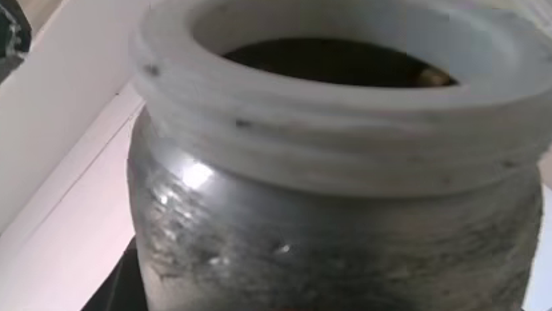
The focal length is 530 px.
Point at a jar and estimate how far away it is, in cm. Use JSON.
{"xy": [342, 283], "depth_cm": 5.3}
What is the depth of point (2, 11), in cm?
12.7
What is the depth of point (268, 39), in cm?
6.3
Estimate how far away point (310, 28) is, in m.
0.063
